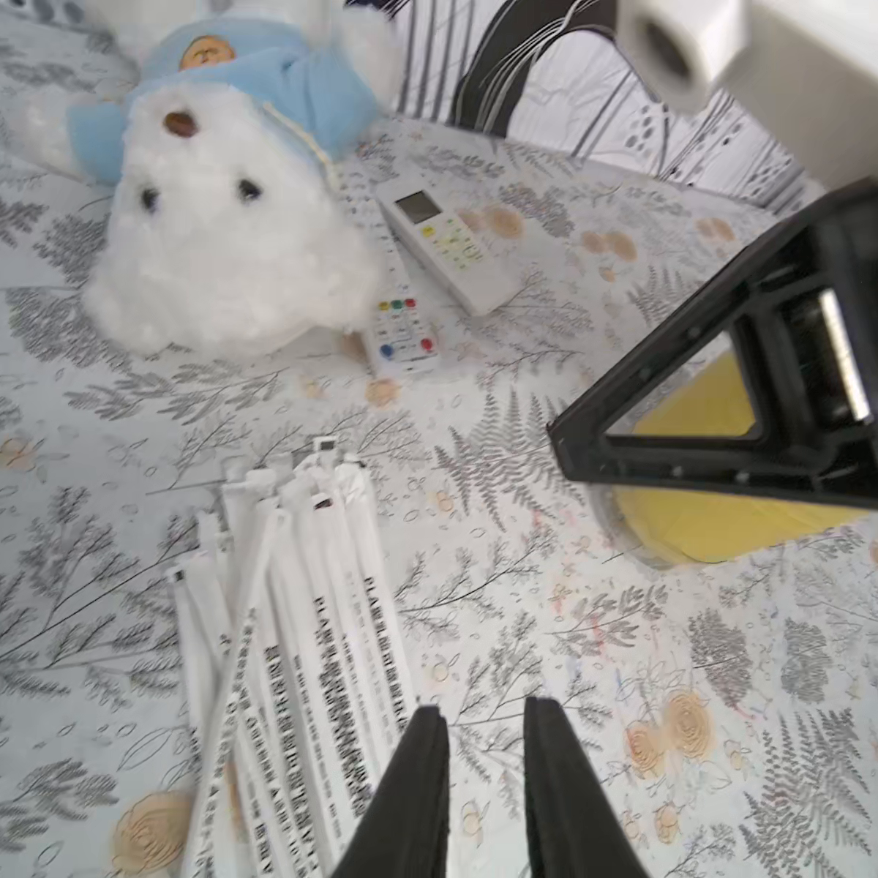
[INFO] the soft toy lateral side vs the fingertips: left
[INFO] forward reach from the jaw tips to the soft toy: 18.7 centimeters
